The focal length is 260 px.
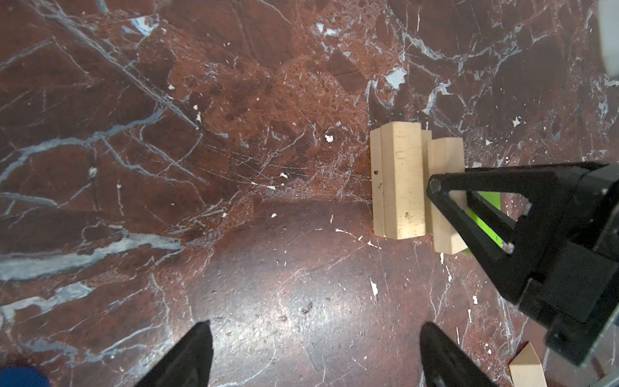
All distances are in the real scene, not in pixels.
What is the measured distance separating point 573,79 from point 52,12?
482 mm

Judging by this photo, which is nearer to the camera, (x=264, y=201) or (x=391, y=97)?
(x=264, y=201)

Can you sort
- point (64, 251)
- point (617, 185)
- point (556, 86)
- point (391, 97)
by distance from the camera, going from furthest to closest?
point (556, 86), point (391, 97), point (64, 251), point (617, 185)

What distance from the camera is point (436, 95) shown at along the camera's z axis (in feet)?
0.735

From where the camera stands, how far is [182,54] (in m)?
0.153

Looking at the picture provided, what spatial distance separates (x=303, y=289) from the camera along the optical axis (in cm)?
18.2

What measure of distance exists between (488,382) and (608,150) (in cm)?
46.2

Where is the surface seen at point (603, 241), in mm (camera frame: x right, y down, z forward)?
(108, 17, 92)

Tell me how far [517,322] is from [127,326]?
0.347 metres

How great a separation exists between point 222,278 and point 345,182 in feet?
0.337

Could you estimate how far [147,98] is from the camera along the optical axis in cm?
14.8

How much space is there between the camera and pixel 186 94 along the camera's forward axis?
0.507ft

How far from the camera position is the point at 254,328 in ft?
0.561

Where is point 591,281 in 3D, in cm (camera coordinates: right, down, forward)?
(10.8, 3.1, 9.6)

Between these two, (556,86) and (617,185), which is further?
(556,86)

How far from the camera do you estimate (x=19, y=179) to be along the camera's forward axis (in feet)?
0.426

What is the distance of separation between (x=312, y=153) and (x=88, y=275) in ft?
0.465

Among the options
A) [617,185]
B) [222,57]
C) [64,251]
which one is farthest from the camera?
[222,57]

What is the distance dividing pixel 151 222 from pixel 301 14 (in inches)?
6.21

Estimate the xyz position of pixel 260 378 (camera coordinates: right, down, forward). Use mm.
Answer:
(-31, 113, 173)

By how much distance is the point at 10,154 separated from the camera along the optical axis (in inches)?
5.07

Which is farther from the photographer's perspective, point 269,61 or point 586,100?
point 586,100

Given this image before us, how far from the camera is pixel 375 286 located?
0.204m
